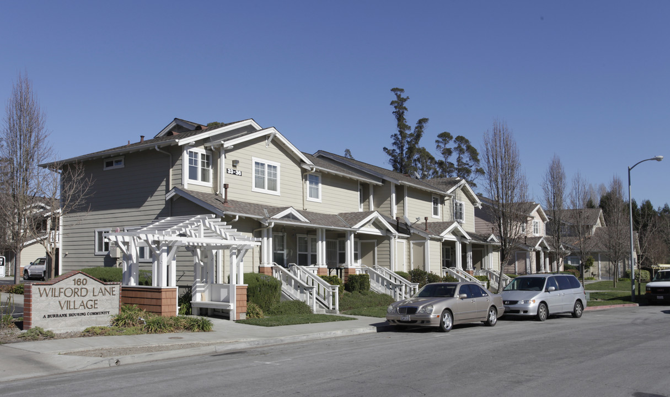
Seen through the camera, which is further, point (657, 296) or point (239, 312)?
point (657, 296)

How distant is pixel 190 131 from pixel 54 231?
721 centimetres

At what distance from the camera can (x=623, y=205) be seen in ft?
155

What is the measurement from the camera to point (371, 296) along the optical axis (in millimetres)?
24562

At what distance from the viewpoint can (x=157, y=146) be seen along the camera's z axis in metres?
21.4

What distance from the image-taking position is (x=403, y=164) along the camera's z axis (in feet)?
213

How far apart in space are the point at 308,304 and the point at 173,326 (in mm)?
6815

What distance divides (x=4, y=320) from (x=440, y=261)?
24261 millimetres

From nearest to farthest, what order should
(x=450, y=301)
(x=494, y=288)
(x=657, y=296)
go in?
1. (x=450, y=301)
2. (x=657, y=296)
3. (x=494, y=288)

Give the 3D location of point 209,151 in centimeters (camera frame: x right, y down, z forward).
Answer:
(-505, -187, 2264)

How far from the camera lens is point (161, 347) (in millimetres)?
12227

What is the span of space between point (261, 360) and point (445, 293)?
7.71 meters

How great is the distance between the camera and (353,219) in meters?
27.2

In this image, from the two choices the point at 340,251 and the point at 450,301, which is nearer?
the point at 450,301

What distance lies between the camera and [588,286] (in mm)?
44531

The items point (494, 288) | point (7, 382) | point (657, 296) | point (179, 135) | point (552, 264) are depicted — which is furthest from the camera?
point (552, 264)

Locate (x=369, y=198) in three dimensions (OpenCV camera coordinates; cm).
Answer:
(198, -2, 3259)

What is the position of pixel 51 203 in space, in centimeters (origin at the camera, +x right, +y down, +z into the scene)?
(-1244, 23, 2473)

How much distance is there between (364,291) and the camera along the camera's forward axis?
25.1 m

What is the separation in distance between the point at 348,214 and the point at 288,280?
7322mm

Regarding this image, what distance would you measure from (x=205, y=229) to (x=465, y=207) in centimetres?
2615

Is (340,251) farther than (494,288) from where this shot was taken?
No

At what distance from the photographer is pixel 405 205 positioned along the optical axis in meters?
33.2
